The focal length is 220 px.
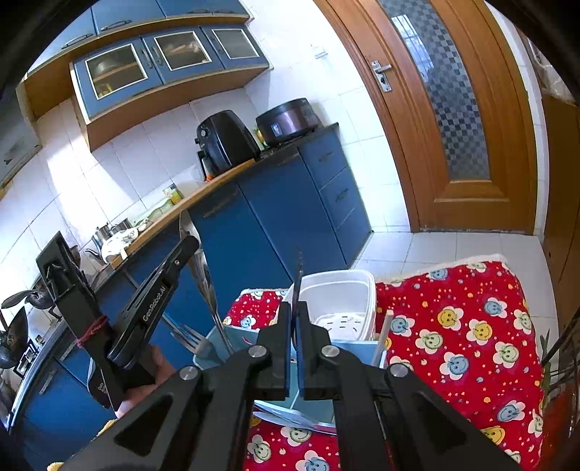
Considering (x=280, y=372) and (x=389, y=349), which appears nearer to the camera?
(x=280, y=372)

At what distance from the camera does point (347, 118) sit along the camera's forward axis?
107.6 cm

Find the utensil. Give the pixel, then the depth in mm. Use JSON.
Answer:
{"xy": [202, 275], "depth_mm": 223}

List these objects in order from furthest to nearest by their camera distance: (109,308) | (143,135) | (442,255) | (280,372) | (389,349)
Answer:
1. (442,255)
2. (143,135)
3. (109,308)
4. (389,349)
5. (280,372)

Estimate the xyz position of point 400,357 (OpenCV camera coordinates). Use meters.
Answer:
(0.145, 0.140, 0.243)

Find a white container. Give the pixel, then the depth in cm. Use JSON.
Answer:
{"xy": [337, 297], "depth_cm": 33.3}

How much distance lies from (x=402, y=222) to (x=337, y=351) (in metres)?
1.456

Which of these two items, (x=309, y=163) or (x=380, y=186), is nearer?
(x=309, y=163)

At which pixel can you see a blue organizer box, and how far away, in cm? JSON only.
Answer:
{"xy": [231, 344], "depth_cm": 24.5}

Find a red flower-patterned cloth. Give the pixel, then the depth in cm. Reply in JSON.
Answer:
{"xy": [464, 326], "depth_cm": 21.9}

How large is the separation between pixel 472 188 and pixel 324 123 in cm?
94.8

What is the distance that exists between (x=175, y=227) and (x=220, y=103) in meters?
1.061

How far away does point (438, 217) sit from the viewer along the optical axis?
1.124m

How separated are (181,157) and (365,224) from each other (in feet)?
3.985

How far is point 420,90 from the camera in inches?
28.76

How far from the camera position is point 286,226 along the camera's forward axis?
0.912 meters

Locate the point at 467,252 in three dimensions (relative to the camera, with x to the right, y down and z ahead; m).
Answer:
(0.967, 0.005, 0.937)

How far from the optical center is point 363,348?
0.494ft

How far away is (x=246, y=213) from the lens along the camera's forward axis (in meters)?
0.769

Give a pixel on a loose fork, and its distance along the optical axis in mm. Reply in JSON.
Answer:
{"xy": [188, 336], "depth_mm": 218}

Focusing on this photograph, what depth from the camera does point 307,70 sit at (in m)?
0.972

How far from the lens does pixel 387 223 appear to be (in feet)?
4.586
